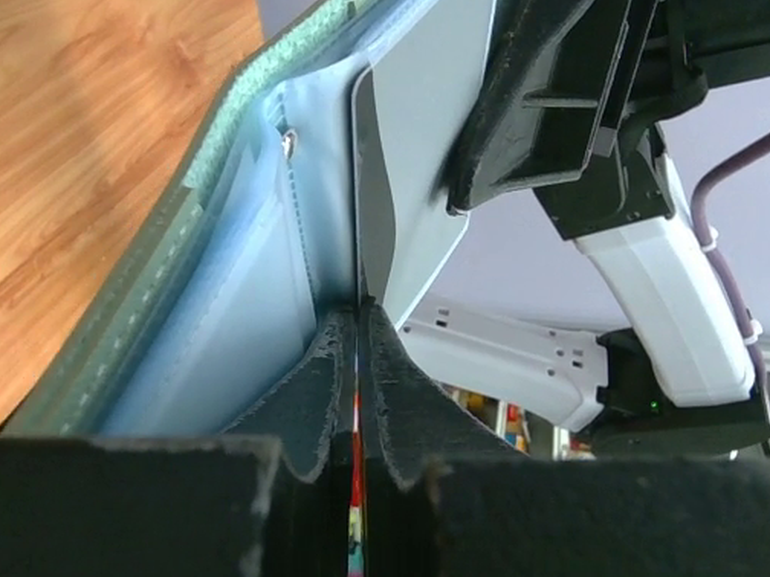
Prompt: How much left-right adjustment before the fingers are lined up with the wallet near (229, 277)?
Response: 18 mm to the left

